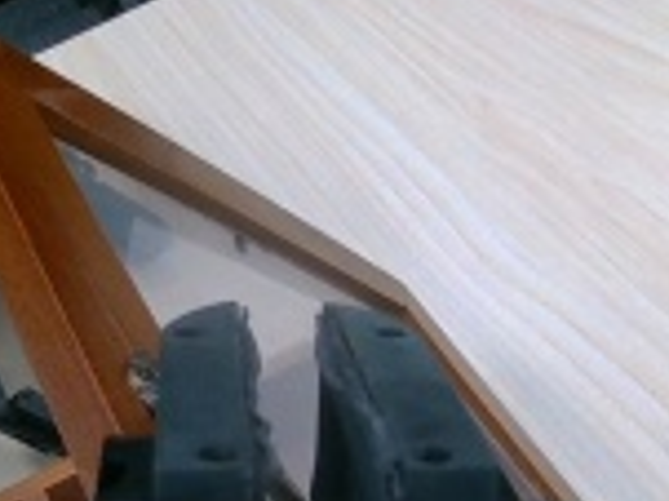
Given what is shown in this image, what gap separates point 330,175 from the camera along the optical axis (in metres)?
0.444

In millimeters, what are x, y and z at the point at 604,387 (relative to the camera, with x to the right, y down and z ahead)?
(96, 51, 363)

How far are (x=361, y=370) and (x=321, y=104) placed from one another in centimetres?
39.1

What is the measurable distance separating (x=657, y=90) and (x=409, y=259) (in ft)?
0.475

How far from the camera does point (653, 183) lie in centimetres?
42.5

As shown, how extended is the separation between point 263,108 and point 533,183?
0.134 meters

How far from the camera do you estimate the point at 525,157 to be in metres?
0.442

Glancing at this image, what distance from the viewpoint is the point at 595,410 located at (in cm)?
35.7

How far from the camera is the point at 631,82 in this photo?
46.6 cm

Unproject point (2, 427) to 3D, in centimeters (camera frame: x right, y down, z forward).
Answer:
(-11.8, 6.3, 32.6)

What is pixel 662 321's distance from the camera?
38.0 centimetres

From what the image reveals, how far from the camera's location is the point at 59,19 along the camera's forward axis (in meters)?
1.457

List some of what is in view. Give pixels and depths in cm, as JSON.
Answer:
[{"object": "lid", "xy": [2, 241], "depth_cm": 15.0}]

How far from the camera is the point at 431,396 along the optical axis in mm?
90
